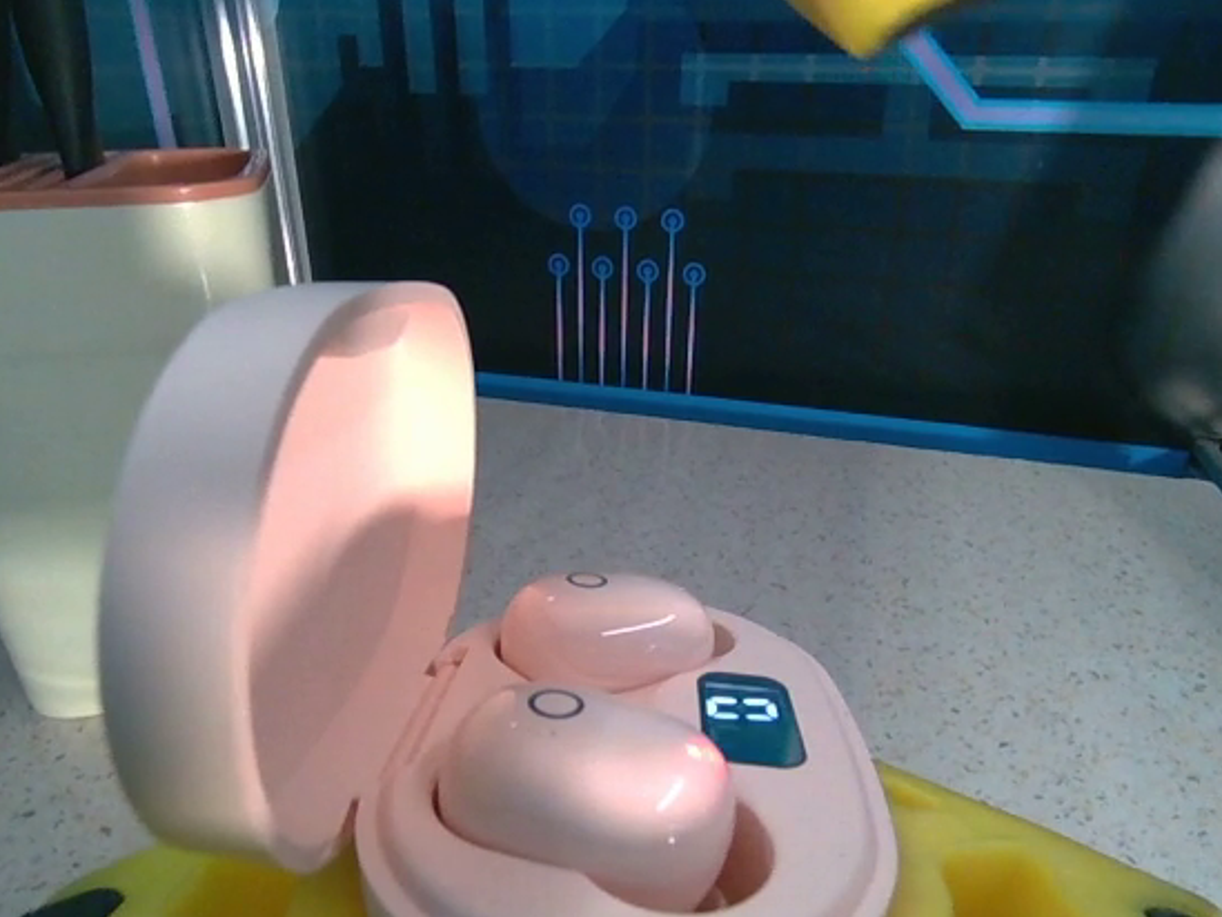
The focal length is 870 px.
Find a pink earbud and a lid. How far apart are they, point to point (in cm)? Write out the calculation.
Pink earbud: pixel (568, 777), depth ≈ 5.8 cm
Lid: pixel (283, 566), depth ≈ 6.4 cm
Offset across the image ≈ 2.5 cm
Depth offset = 6.4 − 5.8 = 0.6 cm
Total distance = √(offset across the image² + depth offset²) = √(2.5² + 0.6²) = 2.6 cm
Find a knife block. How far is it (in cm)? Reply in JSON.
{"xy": [54, 288], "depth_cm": 27.2}
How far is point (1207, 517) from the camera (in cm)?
50.3
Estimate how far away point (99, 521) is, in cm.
31.0
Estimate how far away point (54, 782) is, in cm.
31.6
